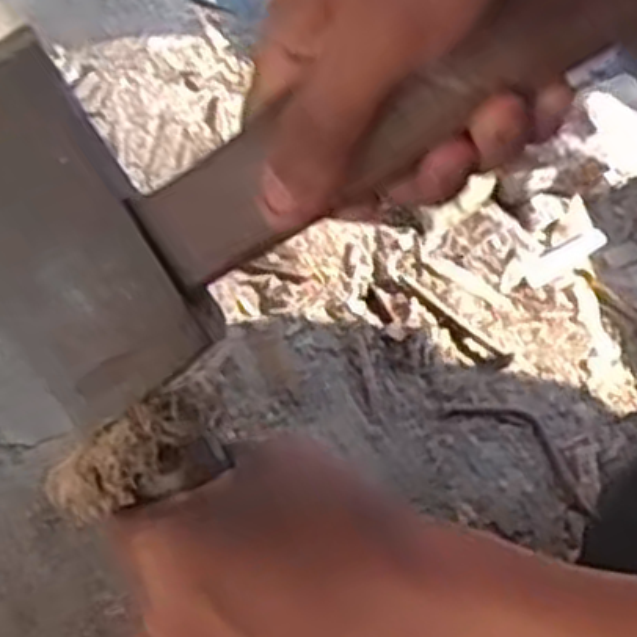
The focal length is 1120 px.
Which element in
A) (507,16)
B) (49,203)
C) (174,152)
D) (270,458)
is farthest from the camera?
(174,152)

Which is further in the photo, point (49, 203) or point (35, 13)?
point (35, 13)

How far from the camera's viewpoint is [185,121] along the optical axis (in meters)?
0.552

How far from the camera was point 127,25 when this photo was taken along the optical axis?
585 mm

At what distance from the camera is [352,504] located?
0.333 metres

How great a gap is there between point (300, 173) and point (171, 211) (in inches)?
1.80

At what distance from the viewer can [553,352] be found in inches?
19.54

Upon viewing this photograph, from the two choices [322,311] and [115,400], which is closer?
[115,400]

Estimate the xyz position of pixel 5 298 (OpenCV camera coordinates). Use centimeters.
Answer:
(-9.2, -0.6, 32.6)

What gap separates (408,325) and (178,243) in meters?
0.189

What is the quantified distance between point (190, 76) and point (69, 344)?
278mm

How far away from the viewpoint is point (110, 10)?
590 millimetres

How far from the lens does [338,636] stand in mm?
313

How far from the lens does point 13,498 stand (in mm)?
441

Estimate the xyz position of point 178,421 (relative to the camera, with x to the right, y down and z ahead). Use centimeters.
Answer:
(-4.3, 3.1, 34.1)

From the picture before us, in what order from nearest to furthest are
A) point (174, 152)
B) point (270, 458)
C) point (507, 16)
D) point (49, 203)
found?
point (507, 16)
point (49, 203)
point (270, 458)
point (174, 152)

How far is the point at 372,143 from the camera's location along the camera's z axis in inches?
11.87

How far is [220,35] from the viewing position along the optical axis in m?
0.589

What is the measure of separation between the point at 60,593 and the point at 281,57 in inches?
9.01

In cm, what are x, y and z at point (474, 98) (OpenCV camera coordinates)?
(4.2, -5.9, 29.8)

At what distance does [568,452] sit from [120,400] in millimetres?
220

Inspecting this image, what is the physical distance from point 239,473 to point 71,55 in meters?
0.303
